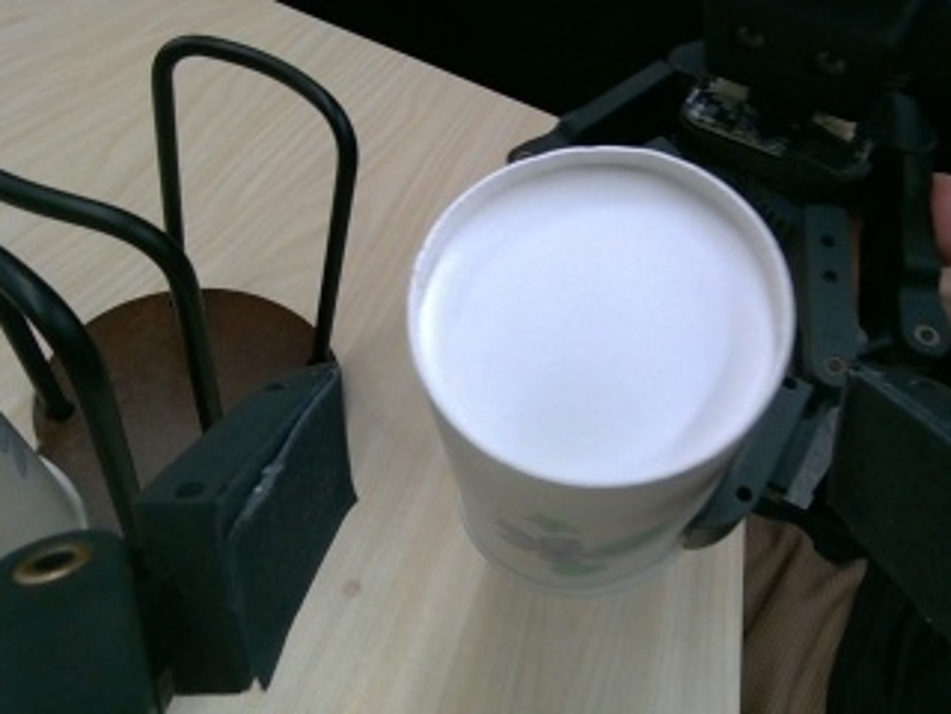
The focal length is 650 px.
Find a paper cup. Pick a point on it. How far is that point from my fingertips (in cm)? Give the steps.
Where the fingertips would meet: pixel (584, 400), depth ≈ 11.4 cm
Paper cup: pixel (601, 316), depth ≈ 9.0 cm
Ahead = object depth − fingertip depth = 9.0 − 11.4 = -2.4 cm
Right of the fingertips ≈ 0.0 cm
Down from the fingertips ≈ -1.3 cm
Distance = √(ahead² + right² + down²) = √((-2.4)² + 0.0² + (-1.3)²) = 2.7 cm
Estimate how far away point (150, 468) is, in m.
0.22
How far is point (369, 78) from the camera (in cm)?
45.8
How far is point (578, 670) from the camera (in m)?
0.23
